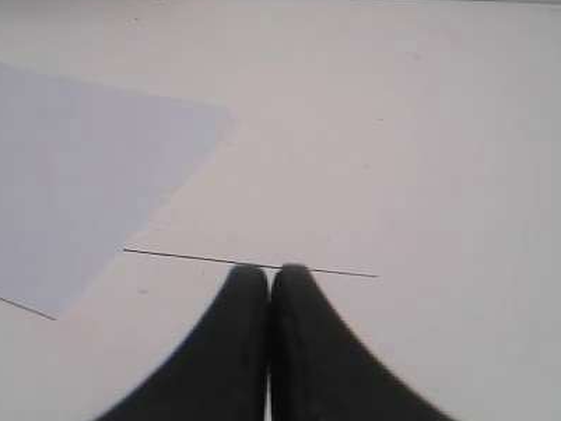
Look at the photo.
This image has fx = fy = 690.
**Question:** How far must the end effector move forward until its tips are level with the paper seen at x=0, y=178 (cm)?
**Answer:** 31 cm.

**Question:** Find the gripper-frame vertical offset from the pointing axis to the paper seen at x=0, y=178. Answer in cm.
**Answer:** Down 9 cm.

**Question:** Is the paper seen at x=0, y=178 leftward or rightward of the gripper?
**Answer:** Left.

